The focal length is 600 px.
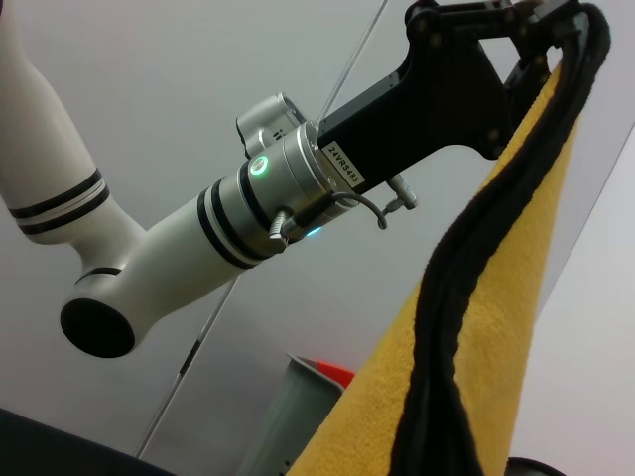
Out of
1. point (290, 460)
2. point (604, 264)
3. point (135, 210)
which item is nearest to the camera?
point (290, 460)

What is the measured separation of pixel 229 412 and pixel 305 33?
1.347 feet

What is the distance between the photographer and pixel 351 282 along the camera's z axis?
2.238 feet

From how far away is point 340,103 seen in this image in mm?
661

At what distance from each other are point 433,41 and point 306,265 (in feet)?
1.331

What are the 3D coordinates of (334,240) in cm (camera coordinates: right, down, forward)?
(1.2, 0.1, 67.3)

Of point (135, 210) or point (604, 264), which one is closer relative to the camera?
point (135, 210)

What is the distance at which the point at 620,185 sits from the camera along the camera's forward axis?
2.549 feet

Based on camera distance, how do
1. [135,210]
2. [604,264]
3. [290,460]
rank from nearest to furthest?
[290,460], [135,210], [604,264]

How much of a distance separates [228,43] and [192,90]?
6.2 cm

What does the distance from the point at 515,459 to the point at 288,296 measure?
0.935ft

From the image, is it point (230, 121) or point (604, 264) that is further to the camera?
point (604, 264)

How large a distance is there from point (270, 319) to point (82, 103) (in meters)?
0.288

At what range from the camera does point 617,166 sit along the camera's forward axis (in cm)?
79.4

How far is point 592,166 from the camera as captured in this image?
0.787m

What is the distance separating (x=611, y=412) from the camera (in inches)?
26.14

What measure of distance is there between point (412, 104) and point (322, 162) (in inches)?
2.23

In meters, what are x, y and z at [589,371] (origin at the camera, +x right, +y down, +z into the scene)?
(0.308, 0.153, 0.703)

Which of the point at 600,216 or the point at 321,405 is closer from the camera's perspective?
the point at 321,405

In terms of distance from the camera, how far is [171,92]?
0.612m

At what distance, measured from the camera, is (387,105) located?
11.89 inches

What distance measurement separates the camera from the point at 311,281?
66.6 centimetres

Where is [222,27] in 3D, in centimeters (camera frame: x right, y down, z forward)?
(-10.4, -21.9, 62.1)
